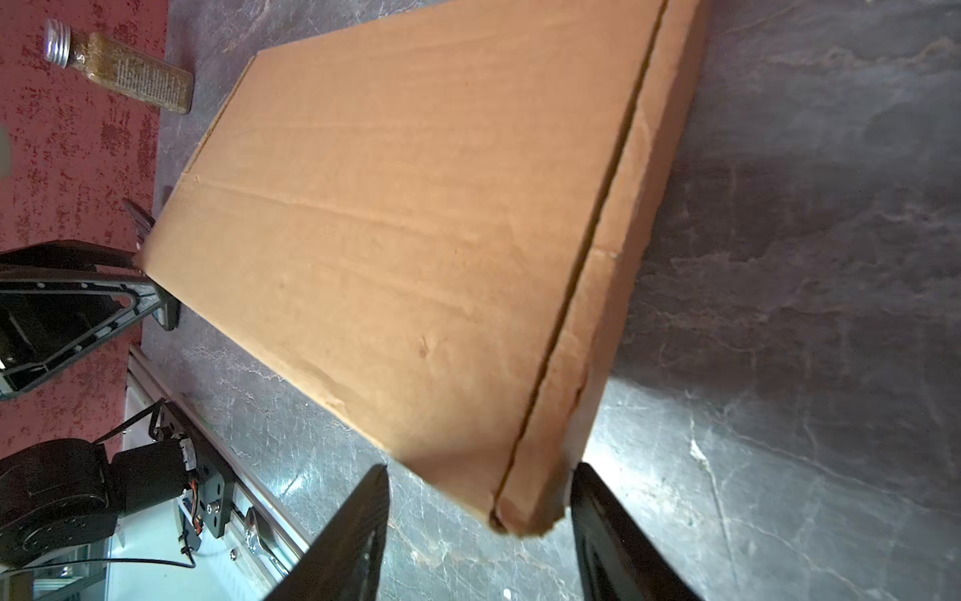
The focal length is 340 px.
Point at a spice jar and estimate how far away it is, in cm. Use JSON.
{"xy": [119, 68], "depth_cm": 38.0}
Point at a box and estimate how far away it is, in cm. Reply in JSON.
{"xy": [417, 209], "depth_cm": 11.0}
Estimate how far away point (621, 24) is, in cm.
9.4
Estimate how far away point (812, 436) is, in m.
0.119
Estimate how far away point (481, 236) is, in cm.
9.5
